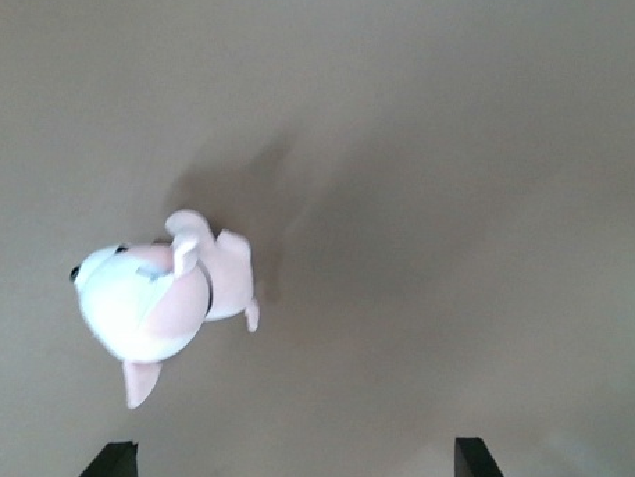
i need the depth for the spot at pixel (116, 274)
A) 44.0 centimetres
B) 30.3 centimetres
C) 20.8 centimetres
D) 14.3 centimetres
A)
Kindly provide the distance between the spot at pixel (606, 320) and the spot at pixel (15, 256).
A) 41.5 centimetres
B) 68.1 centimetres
B)
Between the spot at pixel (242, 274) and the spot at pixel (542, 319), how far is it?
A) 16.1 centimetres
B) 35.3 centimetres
B)
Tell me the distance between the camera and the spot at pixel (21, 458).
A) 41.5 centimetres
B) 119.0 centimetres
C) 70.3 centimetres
C)
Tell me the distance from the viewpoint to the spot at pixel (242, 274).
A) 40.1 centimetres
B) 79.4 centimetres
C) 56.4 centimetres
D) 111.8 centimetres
C)
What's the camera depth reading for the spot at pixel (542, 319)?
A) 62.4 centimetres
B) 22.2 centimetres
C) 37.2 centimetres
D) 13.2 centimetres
A)
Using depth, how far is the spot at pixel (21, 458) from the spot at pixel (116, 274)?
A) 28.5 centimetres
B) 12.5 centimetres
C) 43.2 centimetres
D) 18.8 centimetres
C)
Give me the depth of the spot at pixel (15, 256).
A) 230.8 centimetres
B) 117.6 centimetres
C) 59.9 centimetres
C)
